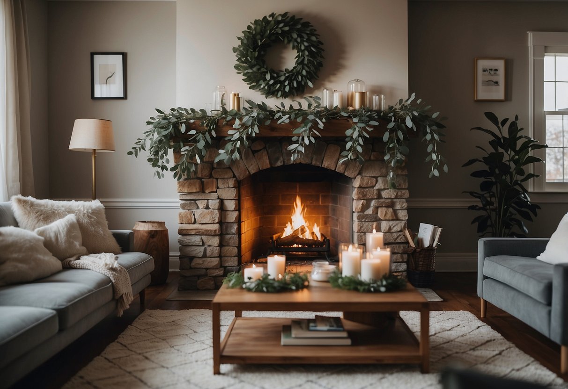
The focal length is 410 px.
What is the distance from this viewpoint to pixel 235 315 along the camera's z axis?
231cm

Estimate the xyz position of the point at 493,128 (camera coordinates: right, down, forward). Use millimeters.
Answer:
(2007, -631, 3967)

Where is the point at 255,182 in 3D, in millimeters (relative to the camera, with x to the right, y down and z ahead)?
(-265, -117, 3900)

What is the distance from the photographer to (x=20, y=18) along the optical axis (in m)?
3.35

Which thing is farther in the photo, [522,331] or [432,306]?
[432,306]

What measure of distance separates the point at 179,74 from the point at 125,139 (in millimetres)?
978

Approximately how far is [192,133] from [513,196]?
109 inches

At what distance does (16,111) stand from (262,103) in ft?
6.43

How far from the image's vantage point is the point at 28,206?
254 cm

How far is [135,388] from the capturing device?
175cm

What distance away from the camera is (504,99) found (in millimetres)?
3959

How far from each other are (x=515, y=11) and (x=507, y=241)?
2.54 meters

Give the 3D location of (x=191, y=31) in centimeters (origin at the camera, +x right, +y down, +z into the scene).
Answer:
(-76, -134, 340)

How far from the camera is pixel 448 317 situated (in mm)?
2674

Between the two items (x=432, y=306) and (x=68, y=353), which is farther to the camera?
(x=432, y=306)

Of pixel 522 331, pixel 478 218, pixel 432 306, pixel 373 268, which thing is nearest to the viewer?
pixel 373 268

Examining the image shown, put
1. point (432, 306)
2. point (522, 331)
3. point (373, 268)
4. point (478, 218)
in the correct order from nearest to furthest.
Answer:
point (373, 268) → point (522, 331) → point (432, 306) → point (478, 218)

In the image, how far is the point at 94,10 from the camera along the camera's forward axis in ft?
12.8

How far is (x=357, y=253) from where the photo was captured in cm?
204

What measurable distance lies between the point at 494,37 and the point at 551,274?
273 cm

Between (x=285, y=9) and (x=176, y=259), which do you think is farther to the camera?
(x=176, y=259)

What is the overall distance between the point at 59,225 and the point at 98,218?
369mm

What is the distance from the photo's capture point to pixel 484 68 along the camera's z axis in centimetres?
394
